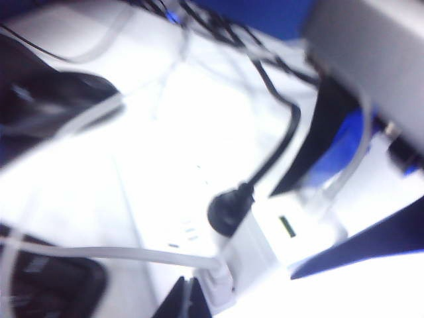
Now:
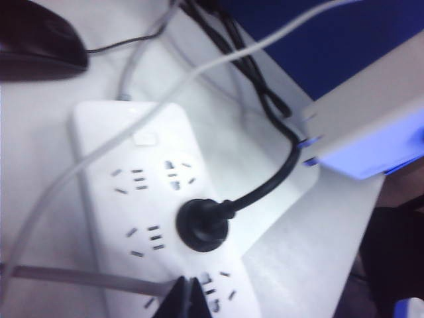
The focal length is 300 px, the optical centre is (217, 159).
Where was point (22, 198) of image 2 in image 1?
[122, 215]
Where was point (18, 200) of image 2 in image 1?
[120, 217]
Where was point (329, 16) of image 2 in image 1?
out of view
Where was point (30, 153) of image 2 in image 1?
[118, 181]
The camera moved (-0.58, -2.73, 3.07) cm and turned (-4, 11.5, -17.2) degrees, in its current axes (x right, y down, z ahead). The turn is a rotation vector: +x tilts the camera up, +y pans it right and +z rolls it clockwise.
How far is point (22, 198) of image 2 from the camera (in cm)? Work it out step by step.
In image 1: (122, 215)
Lens distortion: small
With the camera's turn undone = (122, 215) rotated by (4, -11.5, 17.2) degrees = (41, 155)
Shift in y = 155 - 198 = -43 px
Pixels from centre = 155 - 159 = -4 px
Depth = (focal length × move down - pixels from centre × move ahead) / shift = (300 × (-2.73) - (-4) × 3.07) / (-43) = (-819 - (-12.28)) / (-43) = -806.72 / (-43) = 18.8 cm
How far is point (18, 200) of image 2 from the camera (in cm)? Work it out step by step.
In image 1: (120, 217)
Lens distortion: small
With the camera's turn undone = (120, 217) rotated by (4, -11.5, 17.2) degrees = (38, 157)
Shift in y = 157 - 200 = -43 px
Pixels from centre = 157 - 159 = -2 px
Depth = (focal length × move down - pixels from centre × move ahead) / shift = (300 × (-2.73) - (-2) × 3.07) / (-43) = (-819 - (-6.14)) / (-43) = -812.86 / (-43) = 18.9 cm
